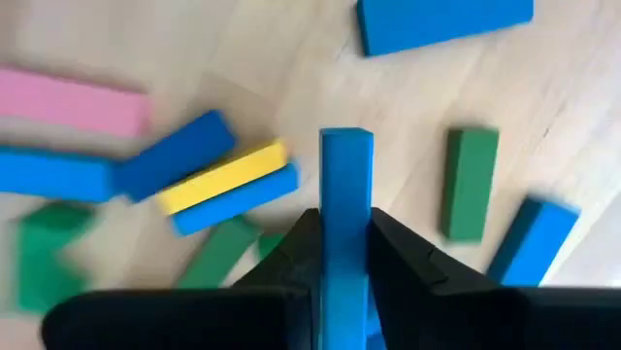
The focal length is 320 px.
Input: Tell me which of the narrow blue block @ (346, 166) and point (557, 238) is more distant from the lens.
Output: Point (557, 238).
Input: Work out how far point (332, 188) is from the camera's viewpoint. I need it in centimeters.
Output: 8.8 centimeters.
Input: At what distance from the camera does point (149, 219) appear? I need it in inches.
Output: 7.9 inches.
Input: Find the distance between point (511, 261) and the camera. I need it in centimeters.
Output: 20.9 centimeters.
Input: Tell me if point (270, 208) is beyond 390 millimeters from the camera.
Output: No.
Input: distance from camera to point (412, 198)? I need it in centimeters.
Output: 20.6 centimeters.
